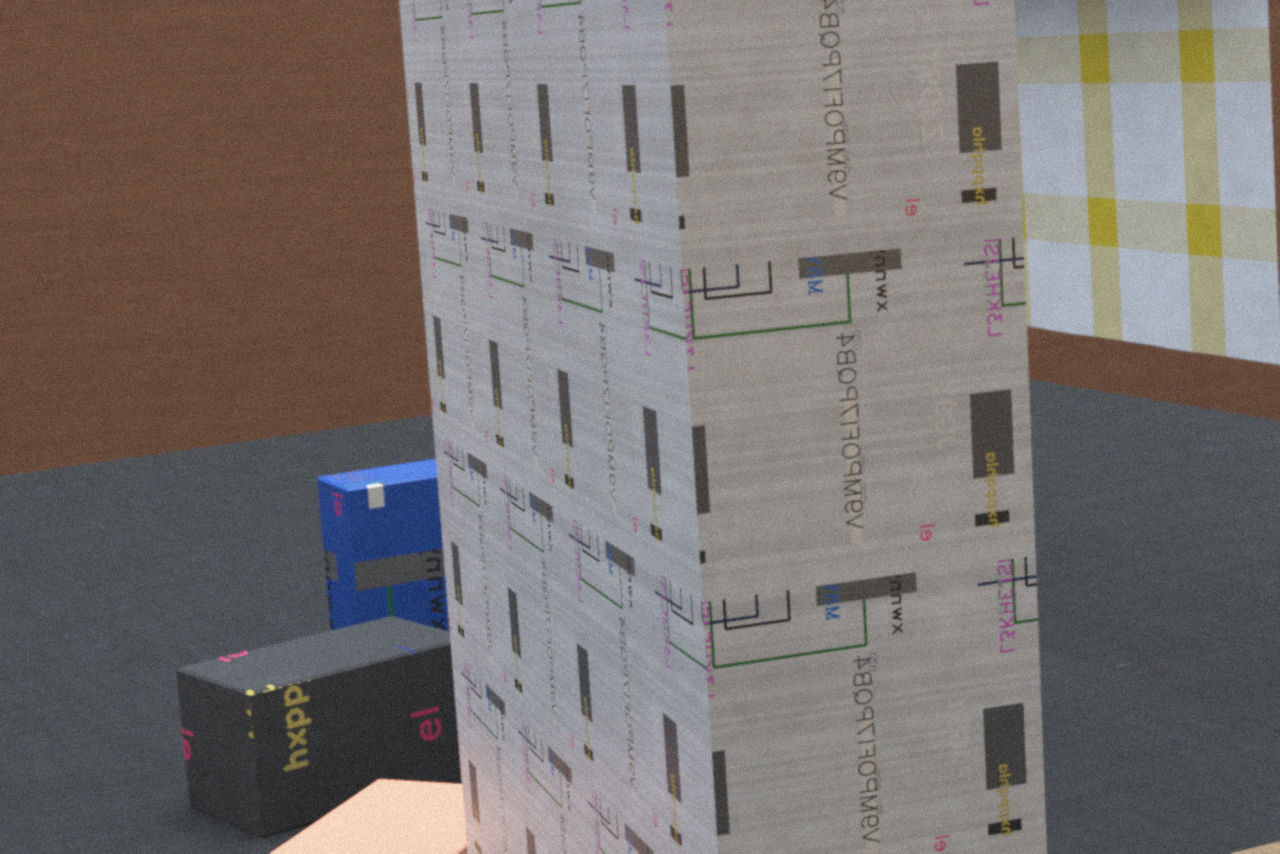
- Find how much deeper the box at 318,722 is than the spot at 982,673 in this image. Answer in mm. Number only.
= 300
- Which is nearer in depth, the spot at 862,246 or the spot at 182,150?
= spot at 862,246
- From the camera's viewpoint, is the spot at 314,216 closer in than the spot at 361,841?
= Nope.
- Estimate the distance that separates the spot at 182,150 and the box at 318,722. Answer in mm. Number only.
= 3007
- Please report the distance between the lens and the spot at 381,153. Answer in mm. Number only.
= 3638
